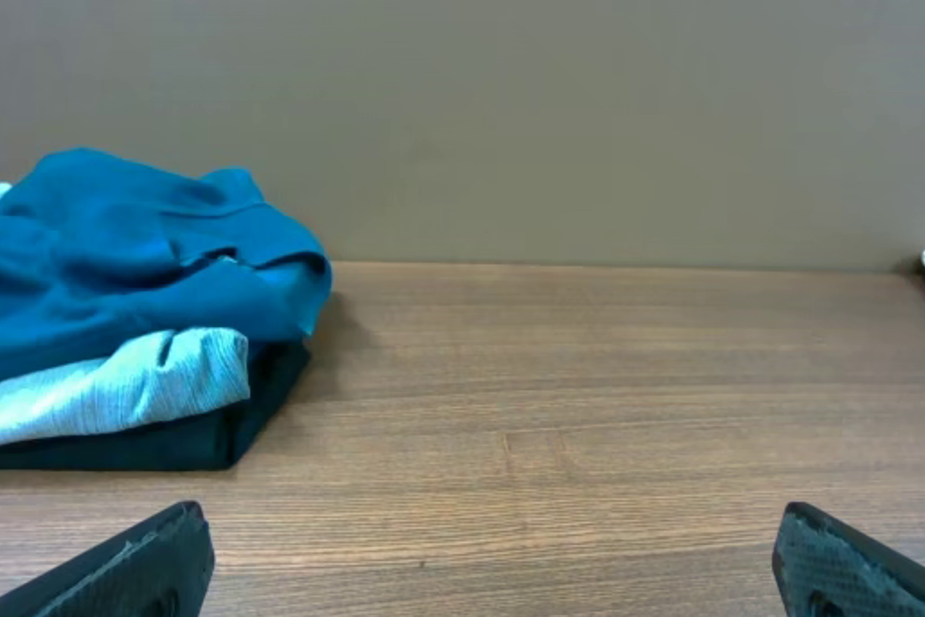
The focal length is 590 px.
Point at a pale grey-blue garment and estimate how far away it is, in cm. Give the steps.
Pixel: (175, 375)
Edge pixels: (77, 364), (92, 434)
Size in the image = √((92 - 77)² + (434 - 364)²) = 72 px
Physical size ≈ 3.8 cm
Distance = focal length × physical size / size in the image = 590 × 3.8 / 72 = 31.1 cm
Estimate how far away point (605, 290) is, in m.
0.600
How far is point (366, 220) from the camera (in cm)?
59.3
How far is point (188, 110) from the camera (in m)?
0.515
